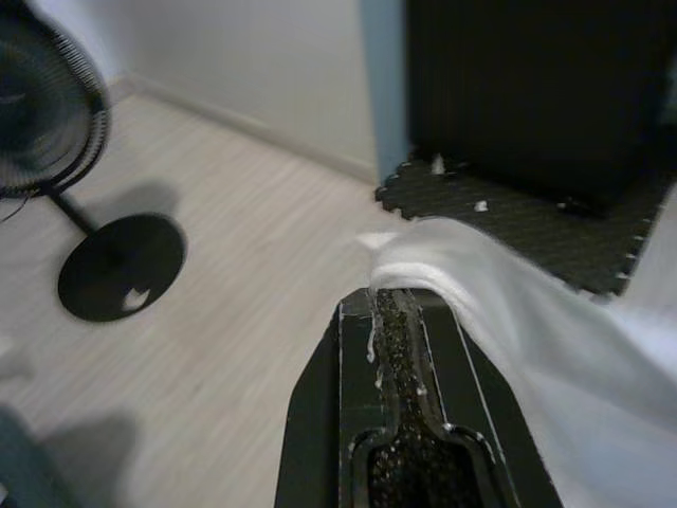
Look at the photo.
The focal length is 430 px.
(1) I'd like the distance from the camera to the spot at (98, 459). (in millimetres) A rough figure will do. Reply in plain English.
Solution: The distance from the camera to the spot at (98, 459) is 837mm.
(2) Compare the depth of the spot at (388, 443) and the spot at (83, 106); which is closer to the camera? Reply in plain English.
Solution: Of the spot at (83, 106) and the spot at (388, 443), the one nearer the lens is the spot at (388, 443).
(3) how far away is the spot at (410, 163) from the spot at (83, 106)
(in millimetres) A rough figure will do. Reply in plain English.
Solution: The distance from the spot at (83, 106) to the spot at (410, 163) is 722mm.
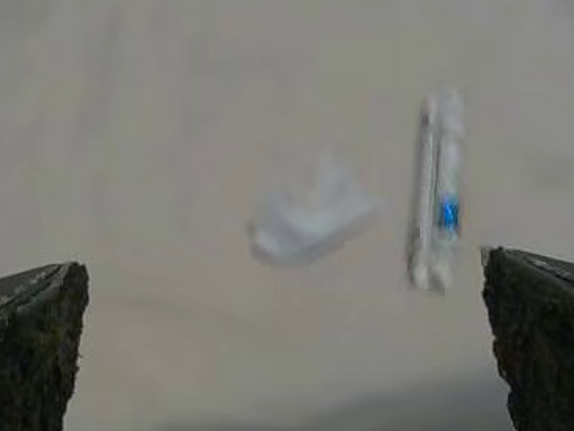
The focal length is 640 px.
(4) I'd like the distance from the camera to the spot at (222, 21). (in millimetres) A rough figure will do. Reply in plain English.
Solution: The distance from the camera to the spot at (222, 21) is 547mm.
(5) how far away is the spot at (222, 21) from the small crumpled white wrapper at (310, 216)
(in millimetres) A rough figure will do. Reply in plain English.
Solution: The distance from the small crumpled white wrapper at (310, 216) to the spot at (222, 21) is 214mm.
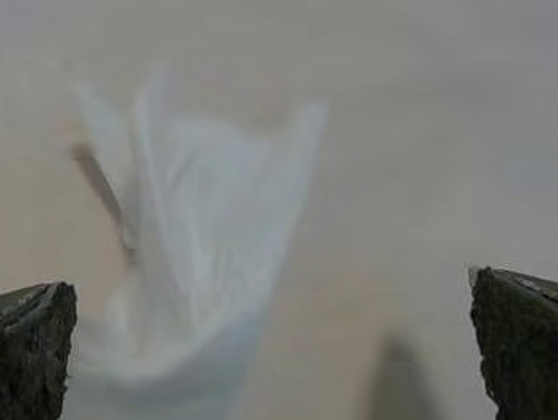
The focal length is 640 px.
(6) I'd like the distance from the camera to the spot at (87, 334). (in millimetres) A rough figure will do. Reply in plain English.
Solution: The distance from the camera to the spot at (87, 334) is 117mm.
(7) how far away is the spot at (288, 397) from the crumpled white tissue at (183, 269)
(in millimetres) A rough figure will do. Reply in plain English.
Solution: The distance from the crumpled white tissue at (183, 269) to the spot at (288, 397) is 30mm.
